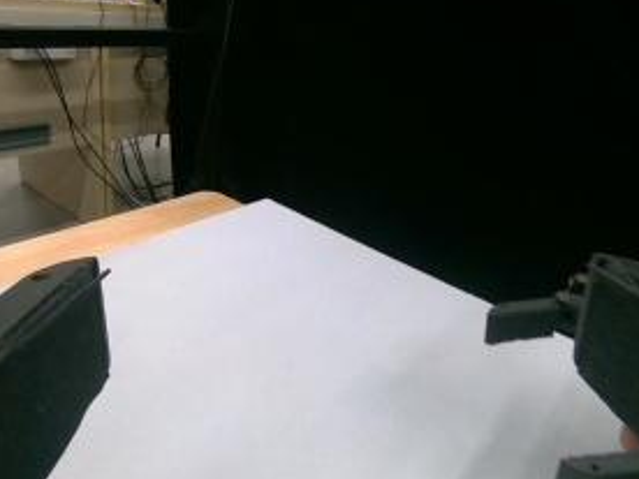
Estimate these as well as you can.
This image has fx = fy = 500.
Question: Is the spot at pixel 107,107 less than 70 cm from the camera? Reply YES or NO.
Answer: NO

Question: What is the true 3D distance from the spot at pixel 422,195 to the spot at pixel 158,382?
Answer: ~97.0 cm

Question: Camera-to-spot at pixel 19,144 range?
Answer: ~137.0 cm

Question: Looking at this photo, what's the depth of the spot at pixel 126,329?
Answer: ~38.1 cm

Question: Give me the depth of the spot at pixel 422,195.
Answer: ~121.9 cm

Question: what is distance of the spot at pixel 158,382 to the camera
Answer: ~34.0 cm

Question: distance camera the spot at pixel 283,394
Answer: ~35.1 cm

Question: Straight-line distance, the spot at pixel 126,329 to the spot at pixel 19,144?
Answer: ~126.1 cm

